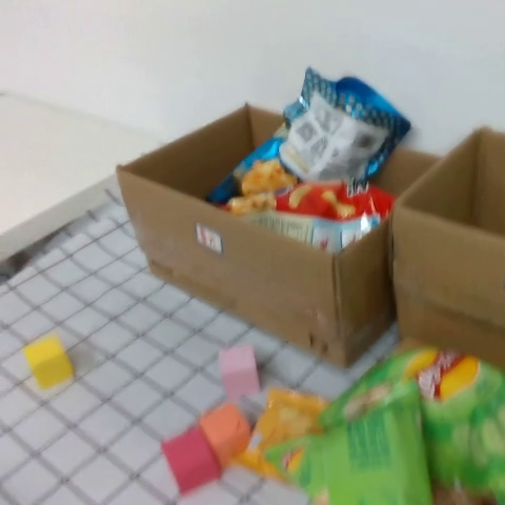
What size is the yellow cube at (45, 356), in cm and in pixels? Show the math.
Actual size ≈ 5.0 cm
Opposite edges: (37, 339), (59, 383)
Size in the image = sqrt((59 - 37)^2 + (383 - 339)^2) = 49 px
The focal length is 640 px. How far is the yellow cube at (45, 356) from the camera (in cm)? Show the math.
Distance = focal length * actual size / size in the image = 640 * 5.0 / 49 = 65.3 cm
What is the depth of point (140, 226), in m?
0.712
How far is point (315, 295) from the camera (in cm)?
58.2
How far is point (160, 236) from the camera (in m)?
0.695
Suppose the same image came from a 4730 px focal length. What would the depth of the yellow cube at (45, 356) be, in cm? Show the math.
Distance = focal length * actual size / size in the image = 4730 * 5.0 / 49 = 482.7 cm
